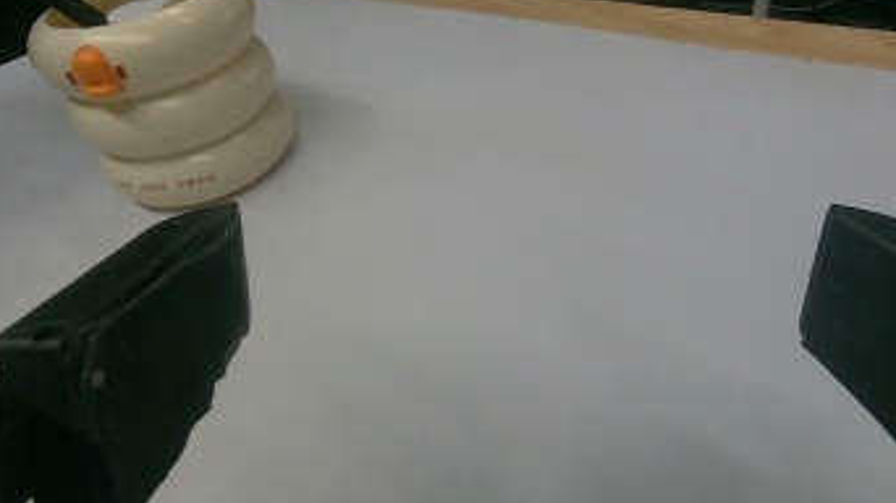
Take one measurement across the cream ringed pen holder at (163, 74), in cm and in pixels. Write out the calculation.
Real span ≈ 9.8 cm
Edge pixels: (73, 126), (271, 56)
Span in the image = √((271 − 73)² + (126 − 56)²) = 210 px
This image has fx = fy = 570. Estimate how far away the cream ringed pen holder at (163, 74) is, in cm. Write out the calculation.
Distance = focal length × real span ÷ span in the image = 570 × 9.8 ÷ 210 = 26.6 cm
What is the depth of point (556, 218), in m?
0.260
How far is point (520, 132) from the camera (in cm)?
31.7
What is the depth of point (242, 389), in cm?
21.1
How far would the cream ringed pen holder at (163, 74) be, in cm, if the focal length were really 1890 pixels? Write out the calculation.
Distance = focal length × real span ÷ span in the image = 1890 × 9.8 ÷ 210 = 88.2 cm
